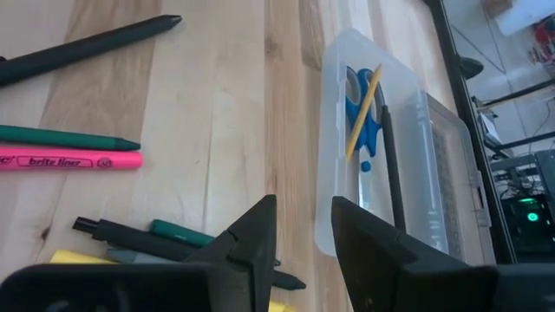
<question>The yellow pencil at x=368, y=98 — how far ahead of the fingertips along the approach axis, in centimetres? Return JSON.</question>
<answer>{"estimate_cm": 18.9}</answer>
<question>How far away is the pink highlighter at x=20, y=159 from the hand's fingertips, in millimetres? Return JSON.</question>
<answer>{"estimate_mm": 127}</answer>
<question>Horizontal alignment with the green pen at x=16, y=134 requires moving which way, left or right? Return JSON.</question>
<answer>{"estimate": "left"}</answer>
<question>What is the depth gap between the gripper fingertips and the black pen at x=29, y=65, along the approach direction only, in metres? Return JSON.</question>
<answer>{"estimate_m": 0.050}</answer>
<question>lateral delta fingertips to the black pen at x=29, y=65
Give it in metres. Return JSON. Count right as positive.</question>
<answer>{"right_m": -0.134}</answer>
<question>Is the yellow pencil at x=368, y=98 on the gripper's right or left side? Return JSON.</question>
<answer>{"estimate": "right"}</answer>
